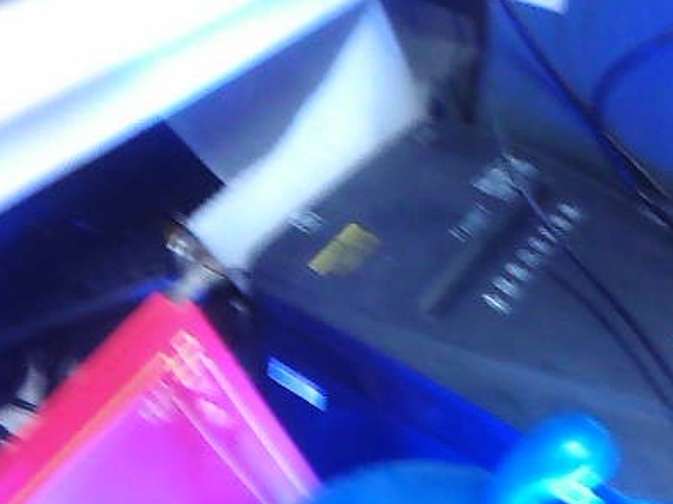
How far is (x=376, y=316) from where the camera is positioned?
612 mm

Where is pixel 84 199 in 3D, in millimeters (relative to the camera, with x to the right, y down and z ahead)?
(-280, -59, 884)

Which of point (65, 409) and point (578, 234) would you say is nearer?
point (65, 409)

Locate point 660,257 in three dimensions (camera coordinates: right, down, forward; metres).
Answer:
(0.281, 0.004, 0.660)

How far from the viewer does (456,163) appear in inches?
30.25

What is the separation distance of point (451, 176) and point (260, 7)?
26.2cm

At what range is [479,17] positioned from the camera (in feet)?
2.49

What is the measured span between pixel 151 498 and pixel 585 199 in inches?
18.26

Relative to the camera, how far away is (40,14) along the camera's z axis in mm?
435

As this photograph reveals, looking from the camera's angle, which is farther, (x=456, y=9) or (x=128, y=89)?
(x=456, y=9)

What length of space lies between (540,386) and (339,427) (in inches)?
7.99

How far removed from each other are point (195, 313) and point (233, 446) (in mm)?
107

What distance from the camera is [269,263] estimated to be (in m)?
0.67

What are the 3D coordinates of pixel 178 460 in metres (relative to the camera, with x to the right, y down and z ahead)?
(-0.107, 0.142, 0.531)

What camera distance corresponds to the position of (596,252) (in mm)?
667

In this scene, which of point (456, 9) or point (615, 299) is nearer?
point (615, 299)

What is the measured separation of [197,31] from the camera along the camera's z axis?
53.1cm

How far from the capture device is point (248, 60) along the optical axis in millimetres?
596

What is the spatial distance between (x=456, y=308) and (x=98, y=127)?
11.79 inches

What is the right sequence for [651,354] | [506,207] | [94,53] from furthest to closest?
[506,207]
[651,354]
[94,53]

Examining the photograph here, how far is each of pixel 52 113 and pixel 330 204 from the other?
12.28 inches

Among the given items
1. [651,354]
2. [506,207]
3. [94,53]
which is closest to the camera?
[94,53]

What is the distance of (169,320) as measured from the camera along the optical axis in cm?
52.4
